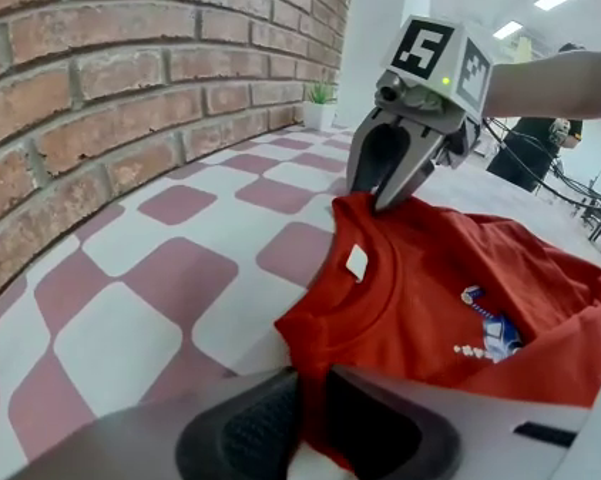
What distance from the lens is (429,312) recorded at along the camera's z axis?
0.443ft

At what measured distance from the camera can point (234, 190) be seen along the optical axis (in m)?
0.257

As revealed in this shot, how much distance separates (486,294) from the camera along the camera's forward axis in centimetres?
14.3

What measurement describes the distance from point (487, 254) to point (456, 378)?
0.113m

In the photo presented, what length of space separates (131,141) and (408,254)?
336mm

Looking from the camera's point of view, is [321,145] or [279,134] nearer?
[321,145]

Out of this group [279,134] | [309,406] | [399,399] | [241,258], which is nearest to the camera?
[399,399]

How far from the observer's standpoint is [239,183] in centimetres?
27.4

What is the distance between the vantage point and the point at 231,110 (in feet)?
1.178

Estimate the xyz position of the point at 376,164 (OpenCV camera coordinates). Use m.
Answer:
(0.090, -0.091, 0.244)

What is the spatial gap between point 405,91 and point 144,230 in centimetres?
29.0

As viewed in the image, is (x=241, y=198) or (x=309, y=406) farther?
(x=241, y=198)

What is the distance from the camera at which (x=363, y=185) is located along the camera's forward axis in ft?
0.785

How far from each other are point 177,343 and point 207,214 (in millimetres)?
138

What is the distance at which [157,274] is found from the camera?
151mm

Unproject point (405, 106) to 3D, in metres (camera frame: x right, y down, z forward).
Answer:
(0.105, -0.140, 0.192)

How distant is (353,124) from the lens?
2.685ft

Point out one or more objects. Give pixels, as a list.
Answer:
- brick wall (69, 71)
